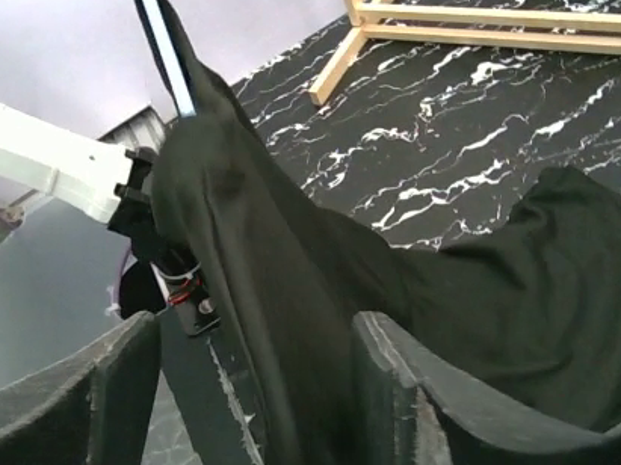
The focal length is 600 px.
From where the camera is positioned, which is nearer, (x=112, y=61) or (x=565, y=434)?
(x=565, y=434)

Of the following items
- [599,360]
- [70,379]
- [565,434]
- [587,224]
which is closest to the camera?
[565,434]

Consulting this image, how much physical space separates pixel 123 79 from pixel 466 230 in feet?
1.762

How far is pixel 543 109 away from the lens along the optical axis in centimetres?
64.6

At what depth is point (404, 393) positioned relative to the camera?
0.096m

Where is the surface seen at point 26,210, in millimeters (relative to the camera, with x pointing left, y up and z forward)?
(419, 32, 859)

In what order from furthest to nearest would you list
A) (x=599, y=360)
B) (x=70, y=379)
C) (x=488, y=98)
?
(x=488, y=98), (x=599, y=360), (x=70, y=379)

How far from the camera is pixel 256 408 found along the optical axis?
1.789ft

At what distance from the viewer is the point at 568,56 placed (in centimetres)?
68.0

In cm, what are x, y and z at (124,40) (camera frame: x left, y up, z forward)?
(25.4, 26.2, 80.8)

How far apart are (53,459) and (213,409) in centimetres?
50.3

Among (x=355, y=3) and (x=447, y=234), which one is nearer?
(x=447, y=234)

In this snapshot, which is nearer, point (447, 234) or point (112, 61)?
point (447, 234)

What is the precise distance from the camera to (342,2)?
90.8cm

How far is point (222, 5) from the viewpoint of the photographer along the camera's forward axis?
2.743 ft

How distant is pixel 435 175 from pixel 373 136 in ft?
0.339

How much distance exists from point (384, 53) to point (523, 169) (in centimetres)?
27.9

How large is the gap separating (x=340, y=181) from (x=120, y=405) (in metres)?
0.581

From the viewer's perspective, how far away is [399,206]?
63.1 cm

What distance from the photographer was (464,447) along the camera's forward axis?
0.223 feet

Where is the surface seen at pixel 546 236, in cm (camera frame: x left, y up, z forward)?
(-20.4, -0.4, 52.2)

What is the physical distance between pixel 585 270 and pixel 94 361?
18.66 inches

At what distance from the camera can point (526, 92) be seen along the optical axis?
2.192 ft
